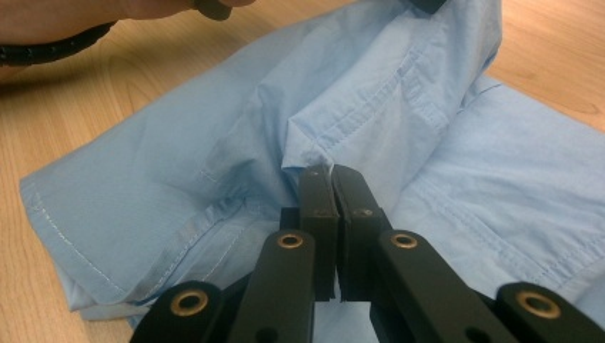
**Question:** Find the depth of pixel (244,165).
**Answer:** Depth: 116 millimetres.

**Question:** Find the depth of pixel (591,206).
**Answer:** Depth: 113 millimetres.

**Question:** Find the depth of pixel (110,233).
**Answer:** Depth: 96 millimetres.

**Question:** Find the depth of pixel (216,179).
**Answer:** Depth: 117 millimetres.

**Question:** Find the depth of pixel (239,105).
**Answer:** Depth: 127 millimetres.

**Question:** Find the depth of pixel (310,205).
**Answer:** Depth: 81 millimetres.

